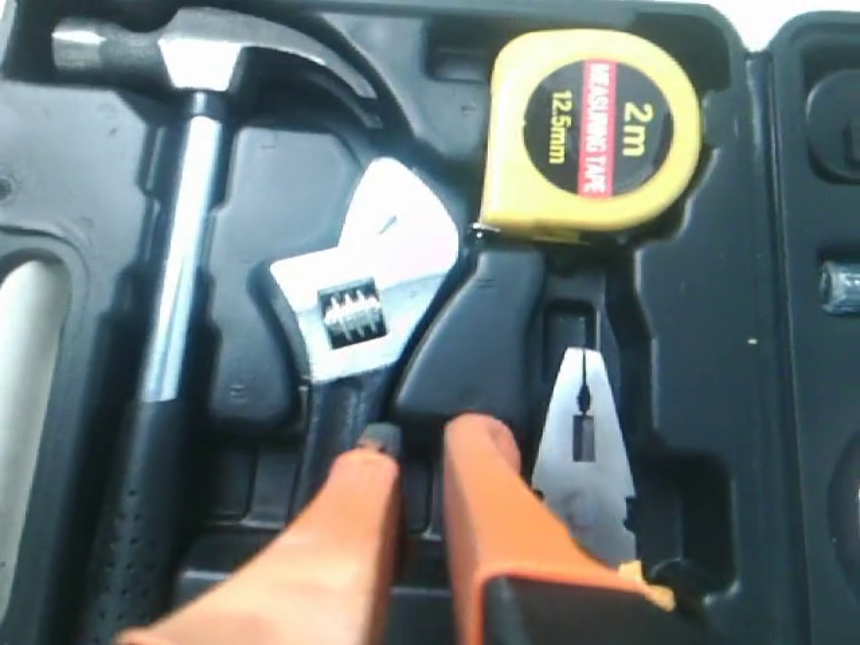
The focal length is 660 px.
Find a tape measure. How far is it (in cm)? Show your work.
Location: (598, 135)
Edge pixels: (489, 127), (701, 146)
Span in the image = sqrt((701 - 489)**2 + (146 - 127)**2) = 213 px
True span ~ 5.4 cm
Depth = focal length * true span / span in the image = 660 * 5.4 / 213 = 16.7 cm
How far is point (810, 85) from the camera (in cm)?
18.1
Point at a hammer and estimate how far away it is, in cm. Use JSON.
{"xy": [200, 241], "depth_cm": 16.9}
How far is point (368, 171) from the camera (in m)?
0.17
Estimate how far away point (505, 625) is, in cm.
6.2
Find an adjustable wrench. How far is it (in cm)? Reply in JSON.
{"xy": [352, 315], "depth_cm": 16.6}
